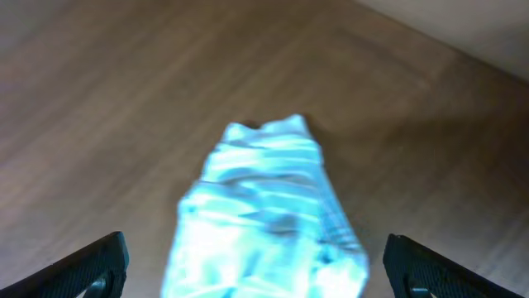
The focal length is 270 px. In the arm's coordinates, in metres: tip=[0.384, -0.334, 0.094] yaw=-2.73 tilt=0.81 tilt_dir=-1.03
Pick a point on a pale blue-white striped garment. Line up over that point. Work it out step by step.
Pale blue-white striped garment: pixel (267, 244)
Where the gripper would land: (273, 248)
Error right in the picture ~ -0.003 m
Error up in the picture ~ 0.001 m
Picture right, in the arm's axes = (cos(yaw), sin(yaw)) = (cos(-2.73), sin(-2.73)) = (-0.916, -0.400)
Picture up, in the arm's axes = (-sin(yaw), cos(yaw)) = (0.400, -0.916)
Move = error right * picture right + error up * picture up = -0.003 * (-0.916, -0.400) + 0.001 * (0.400, -0.916) = (0.003, 0.000) m
Goal = tip + move = (0.384, -0.334) + (0.003, 0.000) = (0.387, -0.334) m
Length of the move = sqrt(0.003**2 + 0.000**2) = 0.003 m
Already lined up (within 0.02 m)? 0.003 < 0.02, so yes
